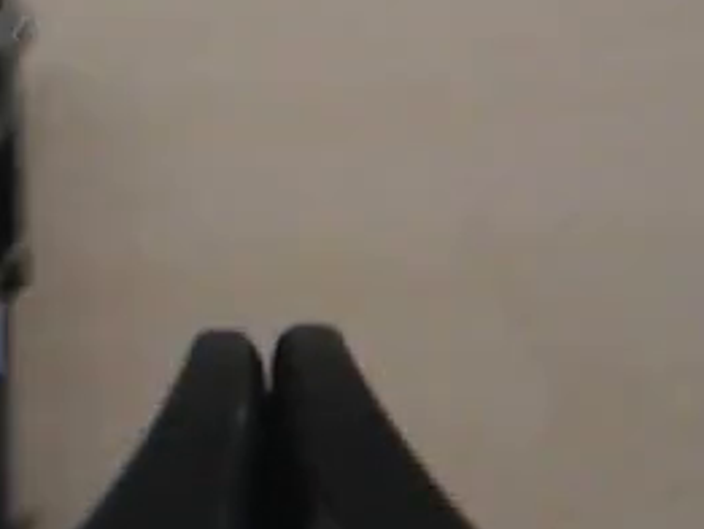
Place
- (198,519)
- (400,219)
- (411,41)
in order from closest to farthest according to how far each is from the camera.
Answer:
(198,519)
(400,219)
(411,41)

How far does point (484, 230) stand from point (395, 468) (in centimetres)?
34.7

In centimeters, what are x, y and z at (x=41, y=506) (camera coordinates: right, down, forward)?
(-7.8, 6.0, 34.4)

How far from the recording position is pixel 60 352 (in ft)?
1.265

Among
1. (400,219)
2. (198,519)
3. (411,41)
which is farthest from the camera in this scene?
(411,41)

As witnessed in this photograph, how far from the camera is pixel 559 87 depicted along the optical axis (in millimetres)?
509

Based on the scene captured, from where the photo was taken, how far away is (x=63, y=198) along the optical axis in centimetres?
44.0

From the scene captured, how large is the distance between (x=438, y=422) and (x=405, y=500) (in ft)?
0.936

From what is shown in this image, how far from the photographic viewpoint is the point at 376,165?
18.22 inches

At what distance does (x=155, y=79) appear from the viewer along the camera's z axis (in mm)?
500

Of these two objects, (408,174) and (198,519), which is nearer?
(198,519)

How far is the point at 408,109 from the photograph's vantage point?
0.492 metres

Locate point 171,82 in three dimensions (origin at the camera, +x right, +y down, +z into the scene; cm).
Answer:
(-6.9, -6.9, 49.9)

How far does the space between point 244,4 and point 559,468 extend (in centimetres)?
26.5

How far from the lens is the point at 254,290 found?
1.347ft

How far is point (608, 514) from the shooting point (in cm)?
35.4

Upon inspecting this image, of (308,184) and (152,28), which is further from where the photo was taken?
(152,28)

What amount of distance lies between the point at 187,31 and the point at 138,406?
0.207 meters

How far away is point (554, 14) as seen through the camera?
1.815 feet

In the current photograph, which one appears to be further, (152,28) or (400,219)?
(152,28)

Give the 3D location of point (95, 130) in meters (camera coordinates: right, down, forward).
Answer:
(-0.092, -0.047, 0.472)

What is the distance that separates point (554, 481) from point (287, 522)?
27.1 cm

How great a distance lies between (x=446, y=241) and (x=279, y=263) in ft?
0.181
